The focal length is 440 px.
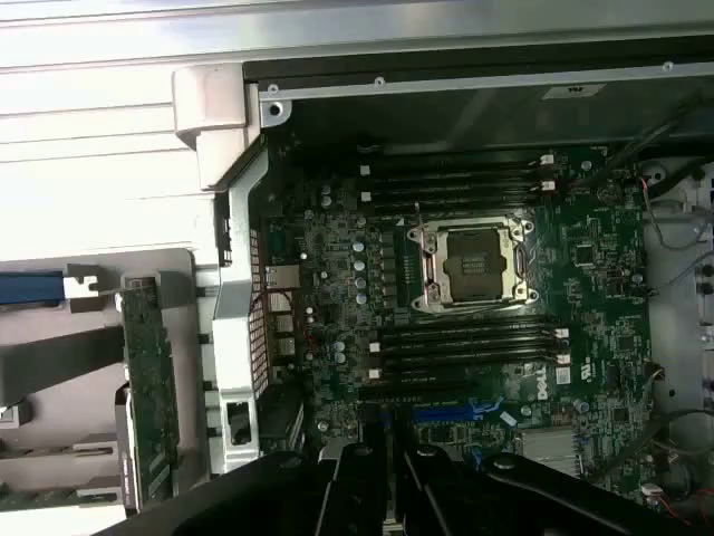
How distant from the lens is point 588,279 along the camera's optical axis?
357mm

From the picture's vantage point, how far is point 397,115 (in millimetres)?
251

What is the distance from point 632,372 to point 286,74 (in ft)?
1.139

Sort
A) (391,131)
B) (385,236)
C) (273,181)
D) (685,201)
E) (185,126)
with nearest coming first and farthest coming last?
(185,126) < (273,181) < (391,131) < (385,236) < (685,201)

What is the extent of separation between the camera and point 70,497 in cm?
36.0

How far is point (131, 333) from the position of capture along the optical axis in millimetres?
289

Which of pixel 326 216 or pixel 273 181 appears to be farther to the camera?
pixel 326 216

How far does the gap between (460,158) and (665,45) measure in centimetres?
15.3

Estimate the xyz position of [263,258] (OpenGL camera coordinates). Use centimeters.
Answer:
(-6.8, 1.1, -32.6)

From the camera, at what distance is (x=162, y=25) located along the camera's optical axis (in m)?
0.370

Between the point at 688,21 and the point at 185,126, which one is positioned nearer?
the point at 185,126

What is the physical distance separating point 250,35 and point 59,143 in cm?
18.7

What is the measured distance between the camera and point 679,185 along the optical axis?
0.375 metres

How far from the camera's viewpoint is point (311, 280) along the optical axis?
35.4 cm

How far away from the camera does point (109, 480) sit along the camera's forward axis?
35.2 centimetres

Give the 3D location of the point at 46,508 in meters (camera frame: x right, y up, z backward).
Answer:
(-0.258, -0.196, -0.362)

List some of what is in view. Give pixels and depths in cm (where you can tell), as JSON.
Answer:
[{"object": "ram", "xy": [387, 481]}, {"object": "open processor socket", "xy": [471, 262], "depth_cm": 35.3}]

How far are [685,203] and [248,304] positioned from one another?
381 mm
